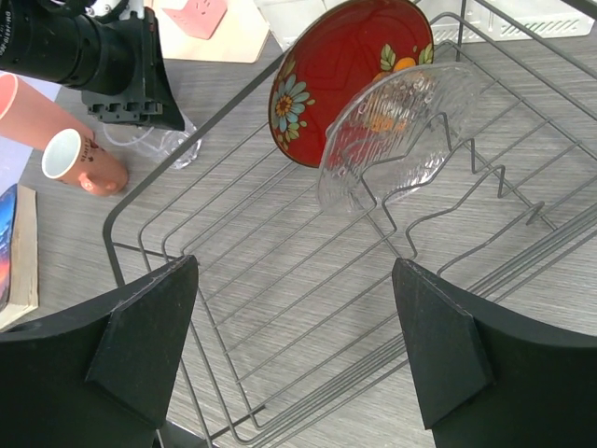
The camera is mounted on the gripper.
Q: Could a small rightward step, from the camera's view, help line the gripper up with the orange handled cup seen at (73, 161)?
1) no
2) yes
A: 1)
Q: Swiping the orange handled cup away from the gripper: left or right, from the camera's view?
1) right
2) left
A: 2)
